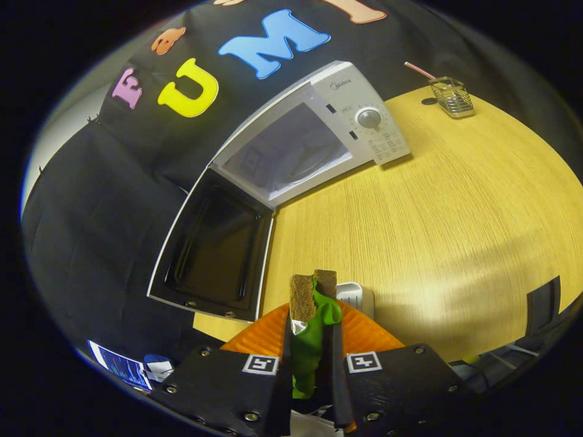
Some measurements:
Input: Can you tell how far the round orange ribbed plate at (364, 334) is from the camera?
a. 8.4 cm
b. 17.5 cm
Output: a.
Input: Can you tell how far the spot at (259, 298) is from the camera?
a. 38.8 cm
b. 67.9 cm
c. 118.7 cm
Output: a.
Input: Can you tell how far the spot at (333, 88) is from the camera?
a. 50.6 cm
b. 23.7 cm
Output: b.
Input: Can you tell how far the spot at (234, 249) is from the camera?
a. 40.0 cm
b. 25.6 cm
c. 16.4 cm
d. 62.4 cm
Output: a.
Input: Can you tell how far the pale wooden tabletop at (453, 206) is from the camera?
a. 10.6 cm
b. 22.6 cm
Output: b.
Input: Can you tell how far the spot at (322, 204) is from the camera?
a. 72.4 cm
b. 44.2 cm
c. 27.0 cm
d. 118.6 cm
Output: b.
